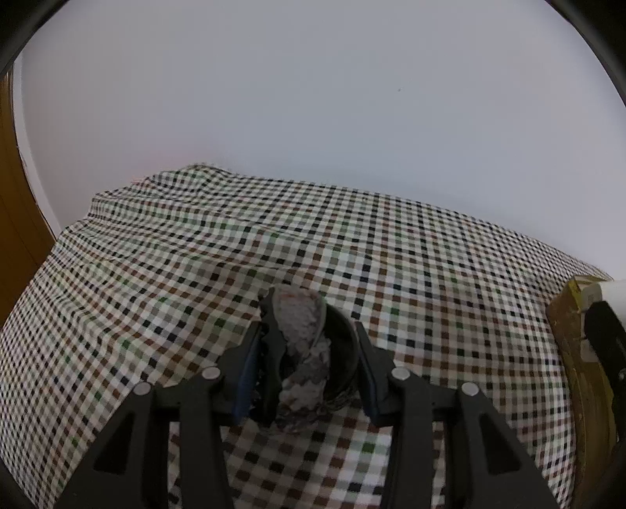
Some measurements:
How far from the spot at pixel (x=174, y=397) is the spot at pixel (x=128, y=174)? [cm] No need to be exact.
49 cm
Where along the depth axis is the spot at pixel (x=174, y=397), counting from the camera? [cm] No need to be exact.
6 cm
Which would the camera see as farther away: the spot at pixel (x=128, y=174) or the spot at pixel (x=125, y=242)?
The spot at pixel (x=128, y=174)
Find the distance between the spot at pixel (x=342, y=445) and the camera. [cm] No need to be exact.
10 cm
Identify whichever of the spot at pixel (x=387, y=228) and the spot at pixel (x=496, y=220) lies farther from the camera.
The spot at pixel (x=496, y=220)
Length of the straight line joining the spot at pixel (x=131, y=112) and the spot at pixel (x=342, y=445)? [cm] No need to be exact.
51 cm
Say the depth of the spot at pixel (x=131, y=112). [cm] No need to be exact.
27 cm
